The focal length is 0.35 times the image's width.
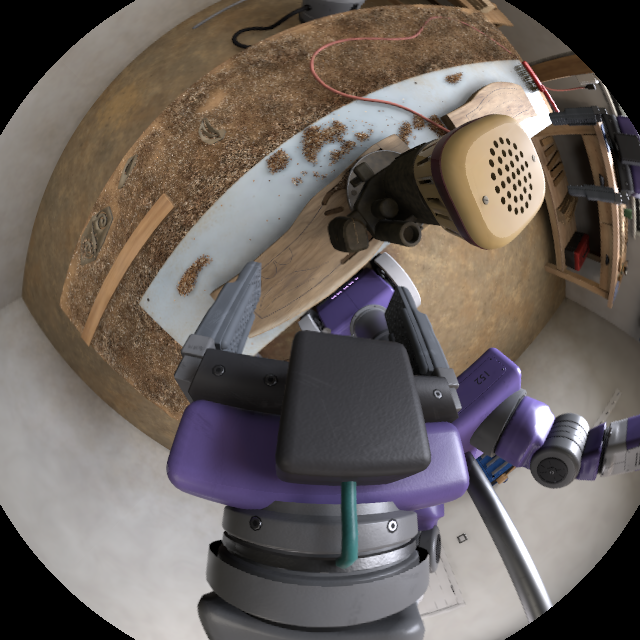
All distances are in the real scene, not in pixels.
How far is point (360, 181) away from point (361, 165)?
0.094ft

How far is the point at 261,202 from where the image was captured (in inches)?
13.83

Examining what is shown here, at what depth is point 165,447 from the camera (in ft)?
5.695

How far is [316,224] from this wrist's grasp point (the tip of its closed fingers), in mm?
245

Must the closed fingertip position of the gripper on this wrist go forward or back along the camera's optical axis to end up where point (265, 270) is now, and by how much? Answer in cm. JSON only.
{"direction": "forward", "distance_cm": 22.2}

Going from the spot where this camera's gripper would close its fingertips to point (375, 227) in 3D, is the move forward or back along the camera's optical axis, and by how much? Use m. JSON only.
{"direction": "forward", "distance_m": 0.134}

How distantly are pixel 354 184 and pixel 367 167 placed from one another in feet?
0.162

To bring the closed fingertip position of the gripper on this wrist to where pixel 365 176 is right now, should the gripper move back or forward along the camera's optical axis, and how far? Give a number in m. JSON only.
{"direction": "forward", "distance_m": 0.067}

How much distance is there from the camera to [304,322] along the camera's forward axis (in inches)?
40.78

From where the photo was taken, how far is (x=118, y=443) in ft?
4.193

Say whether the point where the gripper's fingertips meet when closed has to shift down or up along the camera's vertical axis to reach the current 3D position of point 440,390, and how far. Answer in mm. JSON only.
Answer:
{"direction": "down", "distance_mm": 49}

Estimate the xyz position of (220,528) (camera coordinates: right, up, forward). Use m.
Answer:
(-1.069, -2.240, 1.464)

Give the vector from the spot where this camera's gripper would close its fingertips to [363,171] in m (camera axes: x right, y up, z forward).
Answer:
(0.047, 0.155, 0.064)

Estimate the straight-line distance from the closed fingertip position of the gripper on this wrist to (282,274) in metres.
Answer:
0.247

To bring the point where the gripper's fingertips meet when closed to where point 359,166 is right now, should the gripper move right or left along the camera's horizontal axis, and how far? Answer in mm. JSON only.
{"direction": "right", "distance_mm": 42}

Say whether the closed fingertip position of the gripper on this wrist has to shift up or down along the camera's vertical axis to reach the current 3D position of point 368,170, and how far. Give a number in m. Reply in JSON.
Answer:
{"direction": "up", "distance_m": 0.157}

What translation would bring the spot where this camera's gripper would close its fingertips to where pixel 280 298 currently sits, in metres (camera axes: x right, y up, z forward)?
(-0.078, 0.018, 0.248)

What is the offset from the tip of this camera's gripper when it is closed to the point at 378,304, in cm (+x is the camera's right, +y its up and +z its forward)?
(24.4, 4.4, 76.7)

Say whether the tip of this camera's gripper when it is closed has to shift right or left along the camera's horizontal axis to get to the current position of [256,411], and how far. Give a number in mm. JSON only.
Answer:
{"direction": "left", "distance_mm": 24}
